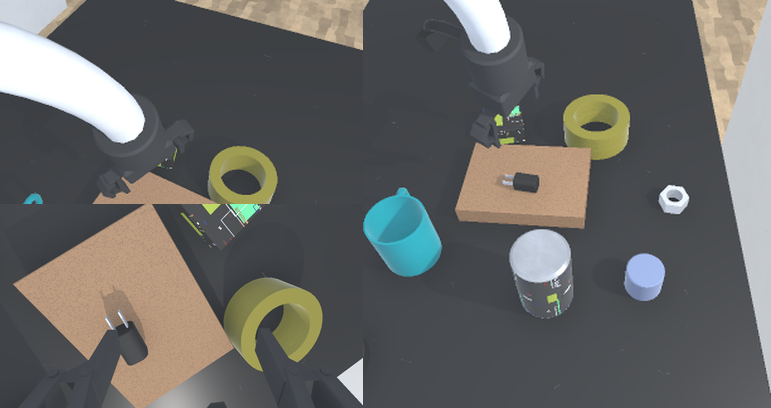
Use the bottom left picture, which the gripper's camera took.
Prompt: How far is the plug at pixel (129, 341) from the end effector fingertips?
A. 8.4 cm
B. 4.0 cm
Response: A.

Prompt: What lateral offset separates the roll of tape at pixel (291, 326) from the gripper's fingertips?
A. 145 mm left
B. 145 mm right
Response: B.

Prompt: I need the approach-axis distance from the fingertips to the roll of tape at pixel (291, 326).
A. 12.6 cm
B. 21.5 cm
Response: A.

